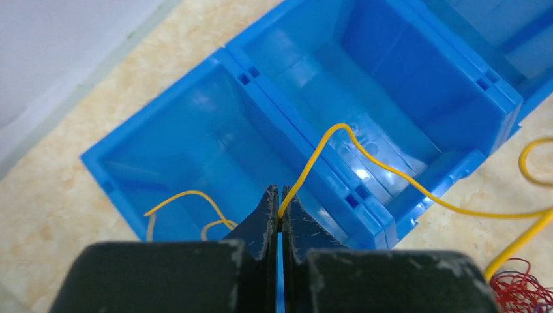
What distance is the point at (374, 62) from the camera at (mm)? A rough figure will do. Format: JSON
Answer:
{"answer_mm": 329}
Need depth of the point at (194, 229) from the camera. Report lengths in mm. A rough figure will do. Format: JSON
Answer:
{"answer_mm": 313}
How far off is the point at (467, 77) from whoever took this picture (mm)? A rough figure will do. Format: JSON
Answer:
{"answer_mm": 239}
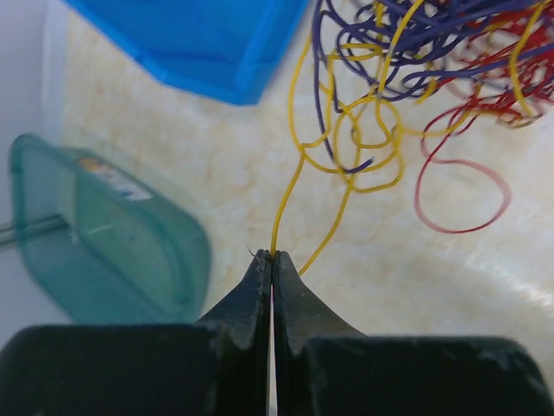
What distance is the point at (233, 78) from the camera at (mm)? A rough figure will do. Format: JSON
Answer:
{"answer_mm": 336}
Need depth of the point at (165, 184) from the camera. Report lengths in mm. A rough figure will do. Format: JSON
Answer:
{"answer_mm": 485}
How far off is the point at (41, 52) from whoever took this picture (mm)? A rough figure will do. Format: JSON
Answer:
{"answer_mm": 556}
